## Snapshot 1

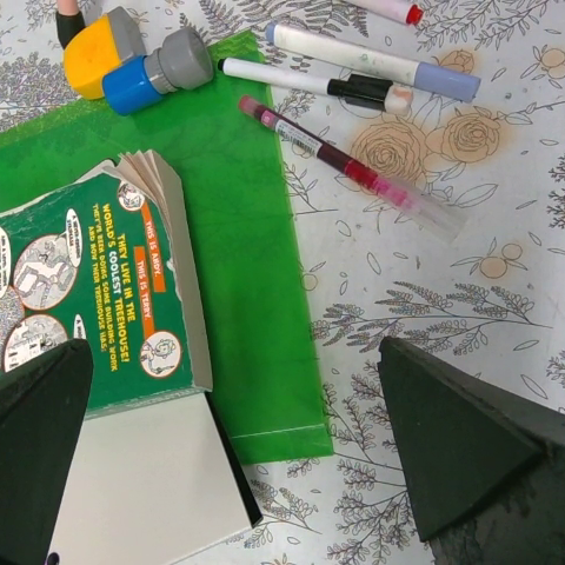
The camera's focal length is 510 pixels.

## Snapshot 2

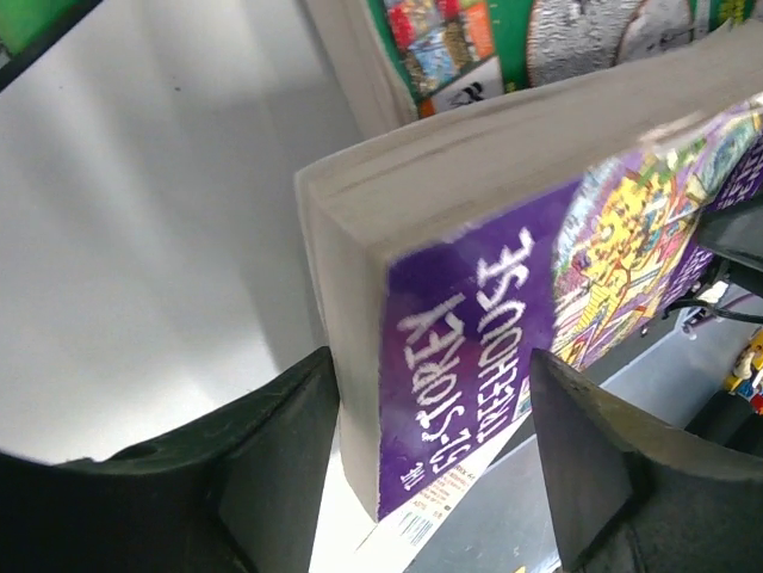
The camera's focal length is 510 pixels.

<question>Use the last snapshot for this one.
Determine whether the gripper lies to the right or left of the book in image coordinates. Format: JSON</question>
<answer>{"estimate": "left"}</answer>
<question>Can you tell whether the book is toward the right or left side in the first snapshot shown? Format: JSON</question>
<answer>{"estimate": "left"}</answer>
